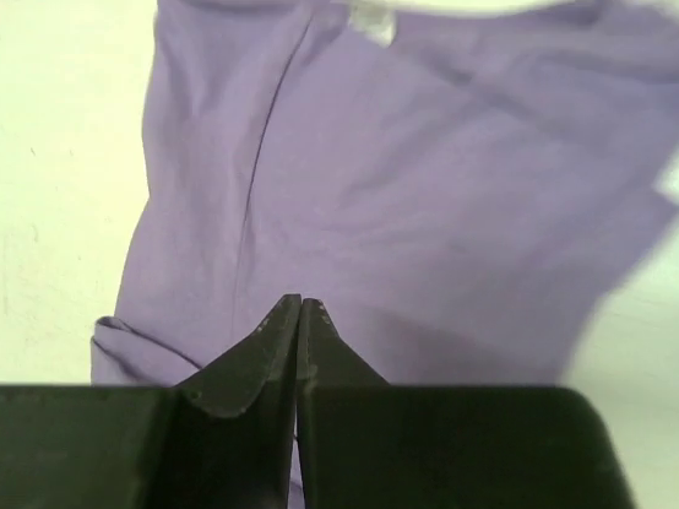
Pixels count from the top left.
Can you estimate how far the surface at (655, 130) is from the surface at (371, 200)? [centimeters]
12
Say the depth of the surface at (576, 346). [centimeters]
21
Find the depth of the surface at (421, 137). [centimeters]
23
